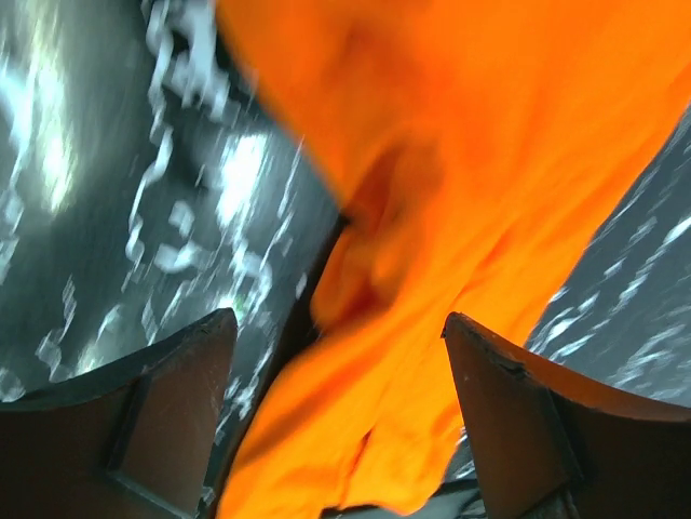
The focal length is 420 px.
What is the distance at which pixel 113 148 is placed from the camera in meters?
0.148

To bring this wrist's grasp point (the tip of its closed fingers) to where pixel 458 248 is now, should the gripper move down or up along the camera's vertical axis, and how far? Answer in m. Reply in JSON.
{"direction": "up", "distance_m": 0.026}

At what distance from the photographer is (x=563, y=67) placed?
0.497 ft

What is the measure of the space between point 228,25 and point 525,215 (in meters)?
0.152

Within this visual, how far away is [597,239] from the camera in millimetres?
266

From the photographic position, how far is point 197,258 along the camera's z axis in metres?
0.187

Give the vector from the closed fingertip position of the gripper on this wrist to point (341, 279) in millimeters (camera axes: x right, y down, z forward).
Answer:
(-1, -12, 54)

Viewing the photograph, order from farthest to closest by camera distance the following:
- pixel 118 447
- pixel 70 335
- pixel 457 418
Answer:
pixel 457 418
pixel 70 335
pixel 118 447

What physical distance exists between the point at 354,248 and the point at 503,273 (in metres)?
0.092

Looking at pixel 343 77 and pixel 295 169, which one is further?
pixel 295 169

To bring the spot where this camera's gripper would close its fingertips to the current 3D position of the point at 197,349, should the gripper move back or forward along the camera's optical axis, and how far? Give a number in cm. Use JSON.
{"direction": "back", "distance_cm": 4.1}

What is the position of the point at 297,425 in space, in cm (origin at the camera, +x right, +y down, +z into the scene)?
(-3.1, 10.1, 26.1)

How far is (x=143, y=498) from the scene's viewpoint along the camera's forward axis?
3.22 inches

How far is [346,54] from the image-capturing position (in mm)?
147

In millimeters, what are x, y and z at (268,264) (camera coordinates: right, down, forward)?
(-38, 0, 201)

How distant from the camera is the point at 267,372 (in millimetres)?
254

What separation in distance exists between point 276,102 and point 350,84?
0.090 feet

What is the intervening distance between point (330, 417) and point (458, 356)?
5.94 inches

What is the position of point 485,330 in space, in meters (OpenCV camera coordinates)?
(0.040, 0.019, 0.122)

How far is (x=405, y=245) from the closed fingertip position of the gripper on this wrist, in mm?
48

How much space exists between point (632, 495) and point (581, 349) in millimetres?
350

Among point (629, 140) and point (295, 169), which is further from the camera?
point (629, 140)

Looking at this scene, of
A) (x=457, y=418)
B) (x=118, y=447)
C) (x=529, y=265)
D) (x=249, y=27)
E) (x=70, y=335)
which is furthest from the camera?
(x=457, y=418)

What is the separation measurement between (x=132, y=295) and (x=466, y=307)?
0.576ft

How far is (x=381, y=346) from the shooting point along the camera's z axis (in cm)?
22.3

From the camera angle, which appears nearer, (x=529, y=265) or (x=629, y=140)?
(x=629, y=140)

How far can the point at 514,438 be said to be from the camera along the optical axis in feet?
0.295
